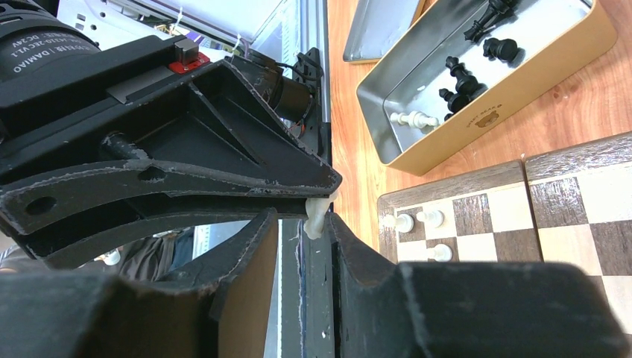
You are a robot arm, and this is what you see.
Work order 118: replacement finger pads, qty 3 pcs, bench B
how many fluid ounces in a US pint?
There are 16 US fluid ounces in a US pint.
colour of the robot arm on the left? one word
Black
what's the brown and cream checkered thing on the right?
It's a chessboard.
How far back from the lens is the tin at (484,112)?
25.8 cm
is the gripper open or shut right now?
It looks open, with a gap between its two fingers.
Can you tell me which is farther away, pixel (401,122) or pixel (499,125)?
pixel (401,122)
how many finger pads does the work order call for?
3 pcs
